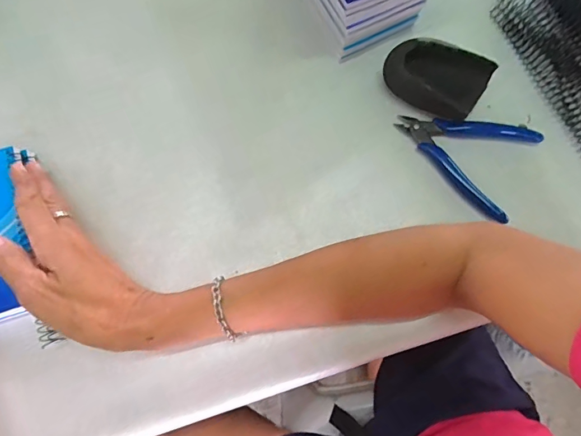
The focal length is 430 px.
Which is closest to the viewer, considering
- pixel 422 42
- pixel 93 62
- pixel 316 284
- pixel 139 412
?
pixel 316 284

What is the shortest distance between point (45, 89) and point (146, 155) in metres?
0.115

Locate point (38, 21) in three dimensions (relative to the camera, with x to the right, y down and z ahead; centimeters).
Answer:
(-23.6, -18.6, 42.8)

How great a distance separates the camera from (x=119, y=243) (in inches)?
14.35

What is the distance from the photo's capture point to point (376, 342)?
0.337 m

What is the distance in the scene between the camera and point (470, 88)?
0.362 metres

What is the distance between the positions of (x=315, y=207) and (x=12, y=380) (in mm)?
268

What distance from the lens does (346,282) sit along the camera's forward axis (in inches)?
11.81

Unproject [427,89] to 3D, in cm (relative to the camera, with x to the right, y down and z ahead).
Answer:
(11.7, -11.0, 35.8)

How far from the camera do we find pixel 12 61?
41.7cm

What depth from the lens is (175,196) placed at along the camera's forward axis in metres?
0.375

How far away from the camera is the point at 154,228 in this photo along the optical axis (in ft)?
1.208

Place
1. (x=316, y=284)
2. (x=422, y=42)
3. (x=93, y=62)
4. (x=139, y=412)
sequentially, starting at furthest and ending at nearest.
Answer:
(x=93, y=62)
(x=422, y=42)
(x=139, y=412)
(x=316, y=284)

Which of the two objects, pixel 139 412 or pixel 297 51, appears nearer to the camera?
pixel 139 412

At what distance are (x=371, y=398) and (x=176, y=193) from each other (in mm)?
382

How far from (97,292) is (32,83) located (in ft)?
0.759

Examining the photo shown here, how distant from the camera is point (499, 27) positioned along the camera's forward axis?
1.290 feet

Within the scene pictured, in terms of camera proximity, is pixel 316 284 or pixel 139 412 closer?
pixel 316 284

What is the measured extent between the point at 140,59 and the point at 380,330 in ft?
1.060

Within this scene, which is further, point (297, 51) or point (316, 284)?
point (297, 51)

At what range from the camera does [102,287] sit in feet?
0.978

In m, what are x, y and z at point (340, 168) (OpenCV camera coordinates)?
(0.045, -0.044, 0.375)

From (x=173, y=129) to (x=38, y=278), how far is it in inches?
6.47
